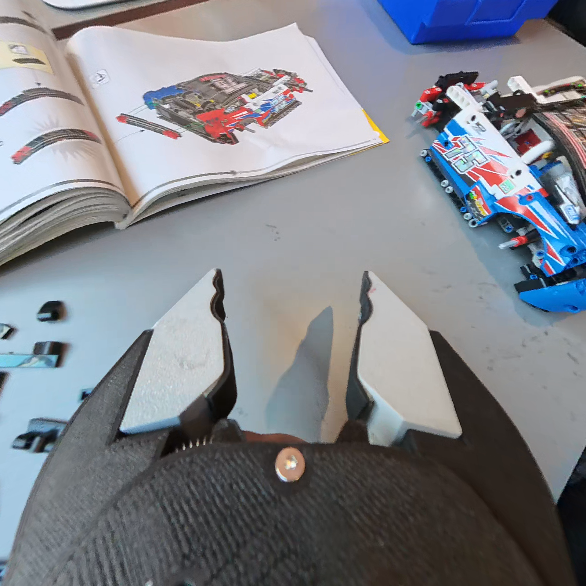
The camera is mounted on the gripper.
How much farther than point (x=266, y=338) is point (x=164, y=85) from the camera?
Options: 20 millimeters | 39 millimeters
39 millimeters
What's the spatial distance between point (x=434, y=393) and point (x=351, y=207)?
Options: 193 millimeters | 312 millimeters
193 millimeters
Distance between point (x=266, y=338) and point (x=226, y=131) please
Options: 190 millimeters | 327 millimeters
190 millimeters
Where along the depth axis is point (x=135, y=462), counting from the camera?
Options: 53 millimeters | 153 millimeters | 31 millimeters | 90 millimeters
53 millimeters
